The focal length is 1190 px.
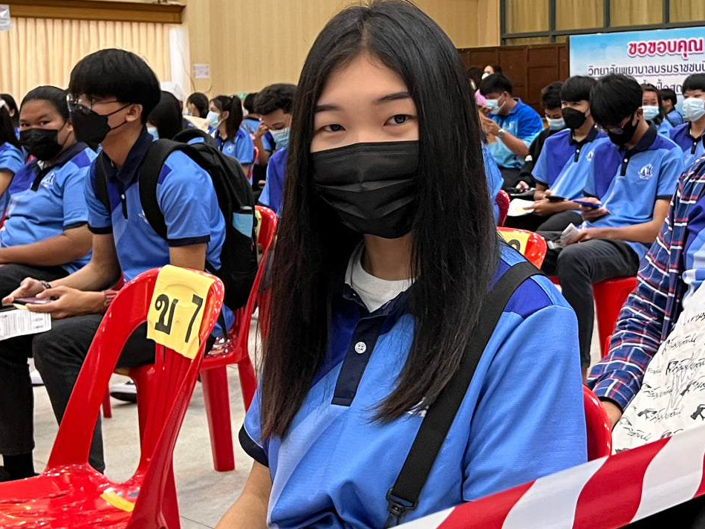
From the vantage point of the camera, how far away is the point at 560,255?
5135 mm

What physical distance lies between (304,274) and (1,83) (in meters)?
13.9

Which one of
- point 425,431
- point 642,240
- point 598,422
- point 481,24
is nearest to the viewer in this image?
point 425,431

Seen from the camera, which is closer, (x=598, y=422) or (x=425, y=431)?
(x=425, y=431)

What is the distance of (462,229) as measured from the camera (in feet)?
4.47

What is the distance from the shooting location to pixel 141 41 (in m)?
15.8

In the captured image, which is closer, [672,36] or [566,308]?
[566,308]

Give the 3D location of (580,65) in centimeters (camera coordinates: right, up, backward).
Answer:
(306, 268, -1582)

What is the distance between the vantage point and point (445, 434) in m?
1.29

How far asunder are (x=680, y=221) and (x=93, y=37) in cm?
1399

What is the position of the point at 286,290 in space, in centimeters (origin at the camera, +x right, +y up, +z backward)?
(-8, -3, -147)

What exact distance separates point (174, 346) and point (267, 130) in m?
4.56

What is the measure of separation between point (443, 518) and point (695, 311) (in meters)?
1.00

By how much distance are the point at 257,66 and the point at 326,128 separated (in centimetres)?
1575

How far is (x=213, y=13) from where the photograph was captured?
1633cm

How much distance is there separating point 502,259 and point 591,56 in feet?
48.4

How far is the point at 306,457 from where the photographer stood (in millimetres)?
1398

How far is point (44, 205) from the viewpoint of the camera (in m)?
4.71

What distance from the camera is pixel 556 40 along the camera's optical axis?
17948 millimetres

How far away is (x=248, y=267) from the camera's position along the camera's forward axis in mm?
3969

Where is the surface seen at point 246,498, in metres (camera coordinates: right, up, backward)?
(-0.14, -0.30, -1.55)

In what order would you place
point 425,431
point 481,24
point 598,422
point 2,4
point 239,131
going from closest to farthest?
point 425,431 → point 598,422 → point 239,131 → point 2,4 → point 481,24

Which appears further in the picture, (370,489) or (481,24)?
(481,24)
